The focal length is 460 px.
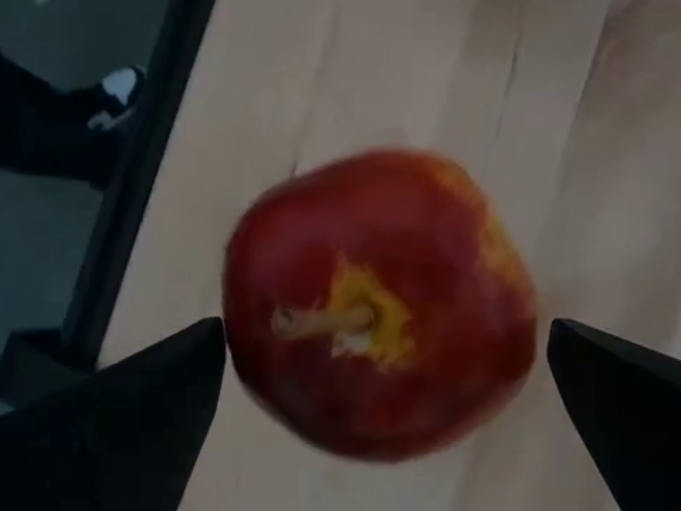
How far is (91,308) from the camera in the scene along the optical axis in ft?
0.625

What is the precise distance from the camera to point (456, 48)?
0.170 m

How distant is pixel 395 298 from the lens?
8.8 cm

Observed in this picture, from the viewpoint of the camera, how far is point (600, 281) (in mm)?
155

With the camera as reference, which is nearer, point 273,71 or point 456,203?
point 456,203

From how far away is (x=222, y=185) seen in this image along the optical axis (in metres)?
0.184

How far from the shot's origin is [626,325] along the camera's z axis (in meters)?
0.153

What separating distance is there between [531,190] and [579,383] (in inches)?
3.36

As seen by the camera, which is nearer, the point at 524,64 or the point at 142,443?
the point at 142,443

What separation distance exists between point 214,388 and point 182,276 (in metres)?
0.096

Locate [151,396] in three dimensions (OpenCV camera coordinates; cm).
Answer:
(-3.0, 2.3, 7.4)

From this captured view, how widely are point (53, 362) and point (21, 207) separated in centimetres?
76.2

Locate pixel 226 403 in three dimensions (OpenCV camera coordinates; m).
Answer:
(-0.044, 0.057, 0.177)

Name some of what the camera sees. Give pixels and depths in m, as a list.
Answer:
- red-and-yellow apple (376, 301): 0.088 m

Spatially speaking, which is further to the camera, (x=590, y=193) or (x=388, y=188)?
(x=590, y=193)

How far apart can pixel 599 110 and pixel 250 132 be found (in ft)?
0.421

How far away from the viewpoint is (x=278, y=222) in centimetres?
9.4

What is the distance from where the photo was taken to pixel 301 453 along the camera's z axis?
0.170 metres
